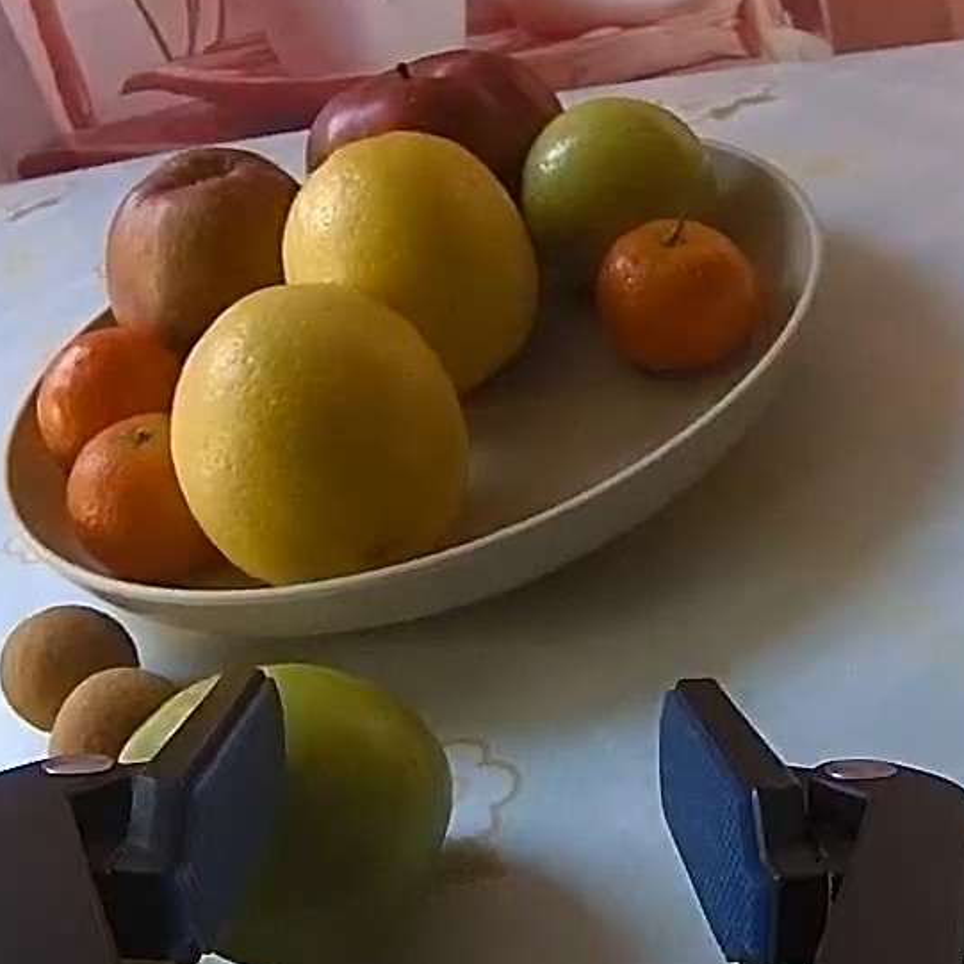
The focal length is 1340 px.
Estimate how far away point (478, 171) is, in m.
0.291
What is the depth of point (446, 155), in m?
0.291
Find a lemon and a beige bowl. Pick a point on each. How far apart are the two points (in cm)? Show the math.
Lemon: at (407, 218), depth: about 27.8 cm
Beige bowl: at (555, 442), depth: about 28.2 cm
Gap in the image plane: about 5.6 cm
Depth gap = 28.2 - 27.8 = 0.4 cm
Distance = sqrt(gap in the image plane^2 + depth gap^2) = sqrt(5.6^2 + 0.4^2) = 5.6 cm
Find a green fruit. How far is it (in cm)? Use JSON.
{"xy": [348, 861], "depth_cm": 15.2}
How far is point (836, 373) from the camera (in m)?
0.282
